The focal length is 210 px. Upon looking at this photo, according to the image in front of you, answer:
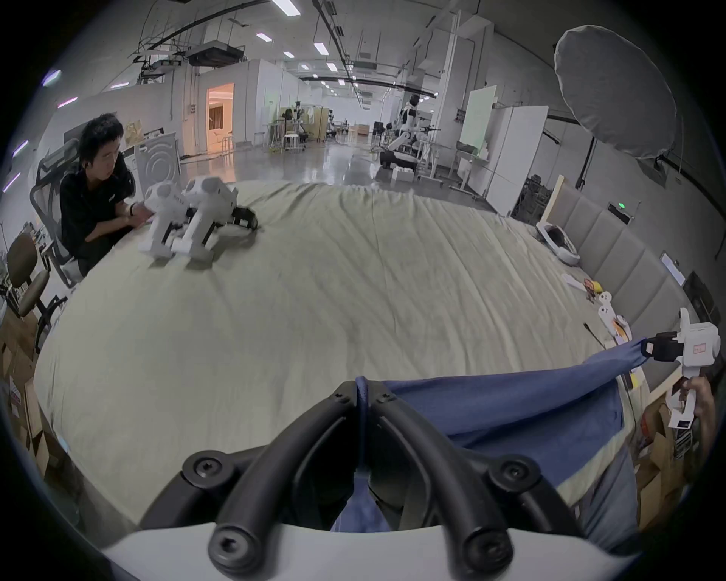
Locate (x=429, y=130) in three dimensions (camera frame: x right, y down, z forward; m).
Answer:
(1.177, -2.854, 2.989)

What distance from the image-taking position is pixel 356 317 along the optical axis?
334mm

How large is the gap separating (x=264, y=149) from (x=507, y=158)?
5490mm

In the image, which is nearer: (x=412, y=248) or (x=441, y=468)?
(x=441, y=468)

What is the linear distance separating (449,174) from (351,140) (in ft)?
10.670

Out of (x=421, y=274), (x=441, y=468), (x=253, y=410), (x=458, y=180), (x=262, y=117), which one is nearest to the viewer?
(x=441, y=468)

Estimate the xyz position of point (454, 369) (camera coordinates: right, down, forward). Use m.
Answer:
(0.136, 0.115, 0.286)

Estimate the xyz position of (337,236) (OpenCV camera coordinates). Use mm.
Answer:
(-62, -133, 506)

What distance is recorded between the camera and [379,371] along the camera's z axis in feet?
0.887

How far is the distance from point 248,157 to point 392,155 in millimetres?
3165

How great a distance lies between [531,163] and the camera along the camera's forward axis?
1.749 meters

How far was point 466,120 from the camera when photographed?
117.95 inches

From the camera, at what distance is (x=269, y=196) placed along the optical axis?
67.2 cm

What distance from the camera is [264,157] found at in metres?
3.751

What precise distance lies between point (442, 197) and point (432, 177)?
3.167ft

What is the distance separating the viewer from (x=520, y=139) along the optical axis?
74.49 inches

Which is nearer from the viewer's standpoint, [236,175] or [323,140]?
[236,175]

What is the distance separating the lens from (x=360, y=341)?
0.301 metres

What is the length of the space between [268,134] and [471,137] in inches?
210.82

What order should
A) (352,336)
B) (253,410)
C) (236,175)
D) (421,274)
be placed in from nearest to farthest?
(253,410), (352,336), (421,274), (236,175)

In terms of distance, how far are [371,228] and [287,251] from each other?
0.790 ft

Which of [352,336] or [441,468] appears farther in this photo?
[352,336]

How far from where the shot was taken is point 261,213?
56.6 centimetres
